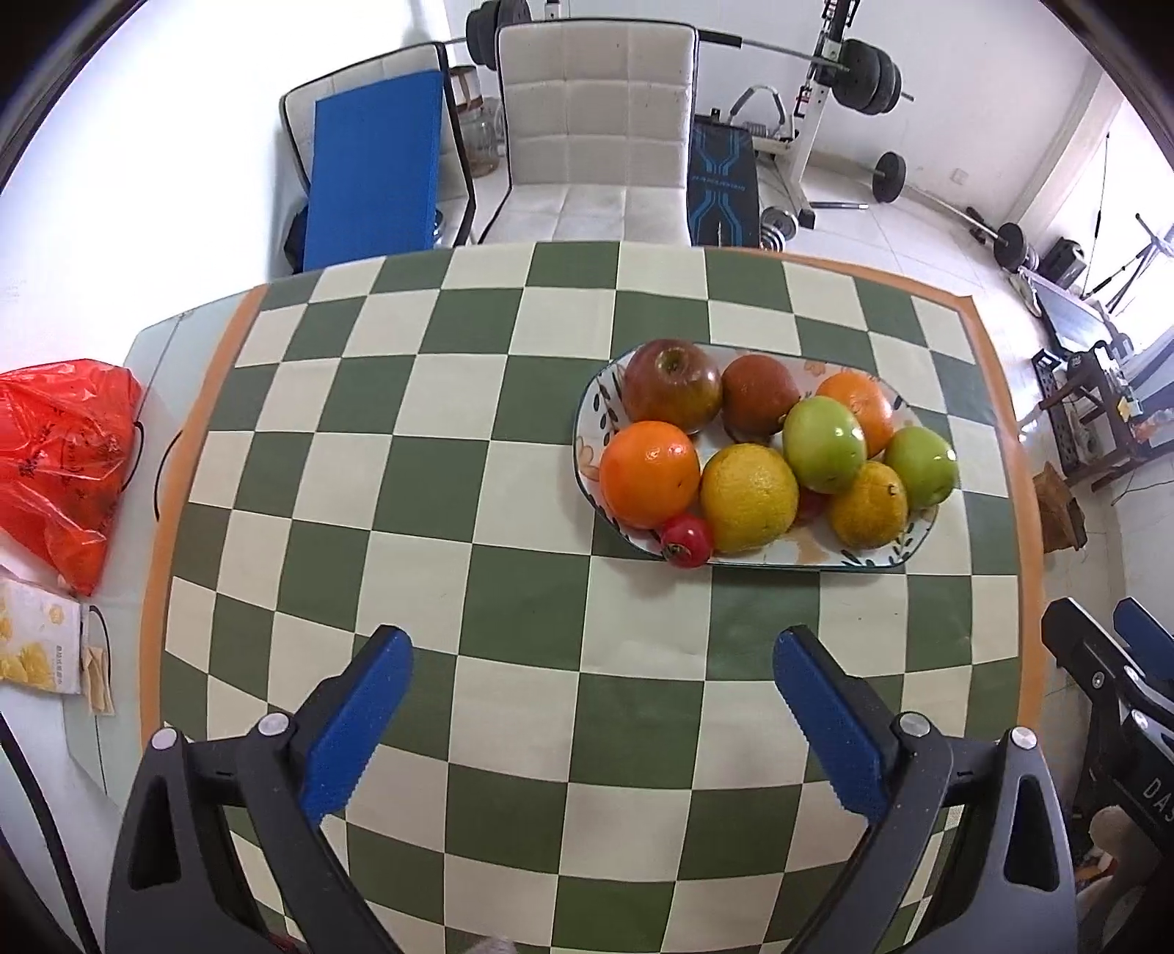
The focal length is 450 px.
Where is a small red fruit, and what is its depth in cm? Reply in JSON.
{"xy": [688, 541], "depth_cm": 23.5}
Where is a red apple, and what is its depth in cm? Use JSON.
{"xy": [672, 386], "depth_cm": 25.1}
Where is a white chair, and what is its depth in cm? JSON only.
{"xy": [595, 140], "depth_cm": 72.7}
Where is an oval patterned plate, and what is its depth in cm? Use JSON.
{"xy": [808, 552], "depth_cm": 26.2}
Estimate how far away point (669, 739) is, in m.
0.249
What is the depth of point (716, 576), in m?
0.279
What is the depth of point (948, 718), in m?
0.236
